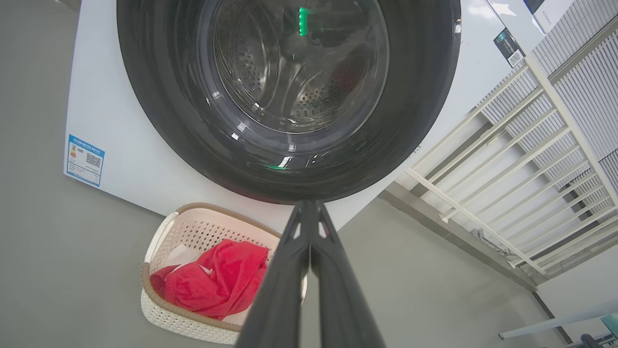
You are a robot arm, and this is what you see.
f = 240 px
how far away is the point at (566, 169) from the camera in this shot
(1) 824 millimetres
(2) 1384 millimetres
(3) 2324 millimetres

2

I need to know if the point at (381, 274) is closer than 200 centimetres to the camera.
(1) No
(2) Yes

2

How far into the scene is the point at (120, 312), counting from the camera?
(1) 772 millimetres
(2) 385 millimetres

2

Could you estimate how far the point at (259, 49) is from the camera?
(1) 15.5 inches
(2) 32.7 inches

1

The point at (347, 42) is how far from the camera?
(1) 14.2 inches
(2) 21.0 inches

1

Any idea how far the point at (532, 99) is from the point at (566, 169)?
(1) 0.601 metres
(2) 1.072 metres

1

